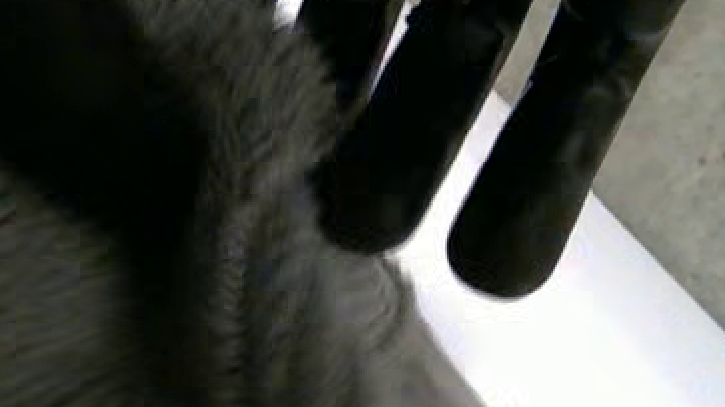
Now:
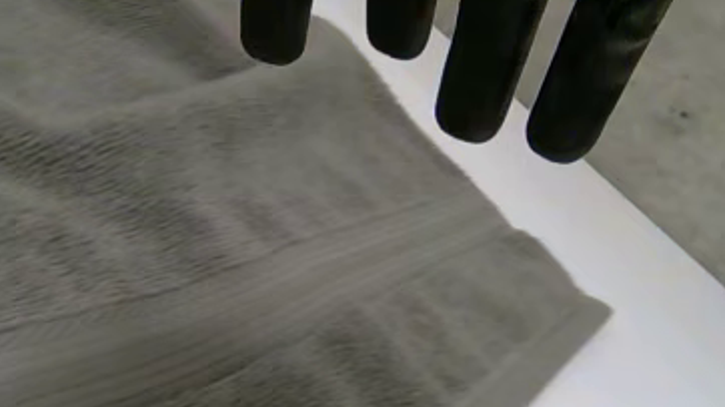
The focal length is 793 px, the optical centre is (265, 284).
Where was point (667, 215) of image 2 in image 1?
out of view
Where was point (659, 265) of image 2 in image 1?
out of view
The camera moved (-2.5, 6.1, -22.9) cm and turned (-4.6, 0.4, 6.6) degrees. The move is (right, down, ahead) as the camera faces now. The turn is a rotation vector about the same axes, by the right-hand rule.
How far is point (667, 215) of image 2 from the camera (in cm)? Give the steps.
Same point in image 1: out of view, so can't triangulate
Estimated depth ≈ 65.1 cm
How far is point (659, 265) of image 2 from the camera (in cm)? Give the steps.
Same point in image 1: out of view, so can't triangulate
Estimated depth ≈ 59.2 cm
